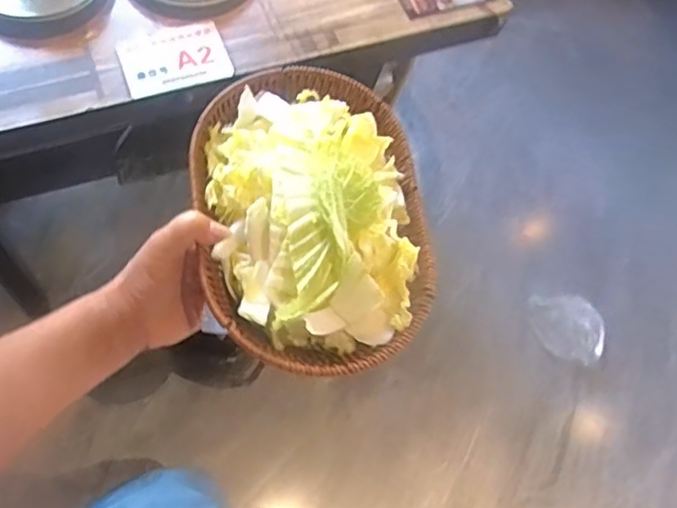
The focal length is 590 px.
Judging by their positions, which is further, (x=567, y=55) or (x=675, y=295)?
(x=567, y=55)

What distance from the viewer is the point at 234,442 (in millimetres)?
1235

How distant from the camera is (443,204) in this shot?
5.420 ft

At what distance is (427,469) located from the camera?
1.308 meters

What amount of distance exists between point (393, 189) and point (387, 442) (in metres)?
0.967

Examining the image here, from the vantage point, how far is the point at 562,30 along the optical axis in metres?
1.968

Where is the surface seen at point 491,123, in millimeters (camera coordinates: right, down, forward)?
(397, -354, 1779)

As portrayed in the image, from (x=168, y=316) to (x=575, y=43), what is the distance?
1843mm

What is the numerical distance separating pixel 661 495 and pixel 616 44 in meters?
1.271

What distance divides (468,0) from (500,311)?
0.902 metres

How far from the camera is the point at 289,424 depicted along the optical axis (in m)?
1.276

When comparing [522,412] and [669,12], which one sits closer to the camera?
[522,412]

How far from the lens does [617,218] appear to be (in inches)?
65.48

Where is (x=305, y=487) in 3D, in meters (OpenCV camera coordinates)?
(-0.075, 0.496, 1.246)

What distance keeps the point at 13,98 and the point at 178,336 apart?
0.390 metres

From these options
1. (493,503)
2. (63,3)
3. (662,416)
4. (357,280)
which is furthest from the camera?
(662,416)

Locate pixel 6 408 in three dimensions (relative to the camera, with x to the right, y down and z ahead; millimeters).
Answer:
(-207, 97, 333)

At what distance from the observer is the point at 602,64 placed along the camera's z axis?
6.359ft

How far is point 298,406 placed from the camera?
129.1 cm

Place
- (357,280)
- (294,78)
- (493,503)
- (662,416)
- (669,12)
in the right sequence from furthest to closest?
(669,12) → (662,416) → (493,503) → (294,78) → (357,280)

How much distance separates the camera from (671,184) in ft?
5.642

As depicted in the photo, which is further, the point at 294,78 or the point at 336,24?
the point at 336,24

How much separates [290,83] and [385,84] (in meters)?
0.743
